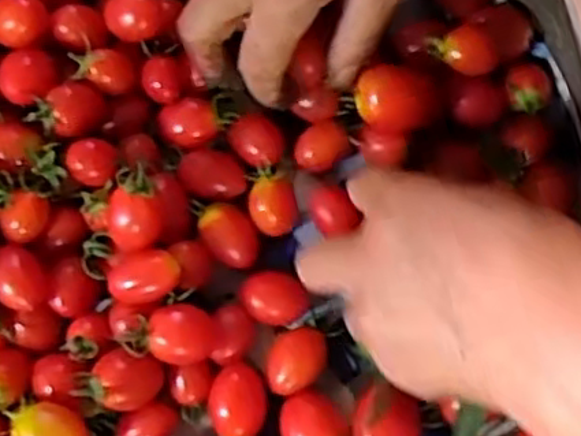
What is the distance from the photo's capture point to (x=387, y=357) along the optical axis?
312 millimetres

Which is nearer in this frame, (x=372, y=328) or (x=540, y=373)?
(x=540, y=373)

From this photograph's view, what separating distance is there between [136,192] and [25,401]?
10.1cm

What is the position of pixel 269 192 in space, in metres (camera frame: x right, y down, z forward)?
(-0.009, -0.012, 0.384)

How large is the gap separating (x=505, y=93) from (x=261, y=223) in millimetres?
127

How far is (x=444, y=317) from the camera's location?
0.956 ft

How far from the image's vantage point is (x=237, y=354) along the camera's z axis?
14.89 inches

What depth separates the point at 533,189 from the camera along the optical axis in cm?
39.0

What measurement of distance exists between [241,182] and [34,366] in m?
0.12

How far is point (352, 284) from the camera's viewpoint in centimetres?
32.7

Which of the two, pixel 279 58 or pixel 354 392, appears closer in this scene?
pixel 279 58

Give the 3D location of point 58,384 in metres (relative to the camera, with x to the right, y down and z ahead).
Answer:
(-0.097, 0.070, 0.370)

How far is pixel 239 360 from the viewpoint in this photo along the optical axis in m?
0.38

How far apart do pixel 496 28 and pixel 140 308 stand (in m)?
0.20

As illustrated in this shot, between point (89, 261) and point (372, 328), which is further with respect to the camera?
point (89, 261)

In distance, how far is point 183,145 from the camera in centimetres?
39.5

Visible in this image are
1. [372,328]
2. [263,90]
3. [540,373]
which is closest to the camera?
[540,373]

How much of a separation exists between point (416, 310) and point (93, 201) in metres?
0.15

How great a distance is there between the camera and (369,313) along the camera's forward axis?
0.32 m

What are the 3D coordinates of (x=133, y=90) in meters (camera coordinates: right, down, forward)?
(-0.071, -0.058, 0.392)

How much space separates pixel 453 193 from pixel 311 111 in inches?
4.42

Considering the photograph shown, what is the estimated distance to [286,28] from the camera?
335 mm

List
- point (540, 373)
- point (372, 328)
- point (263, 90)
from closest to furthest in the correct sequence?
point (540, 373), point (372, 328), point (263, 90)
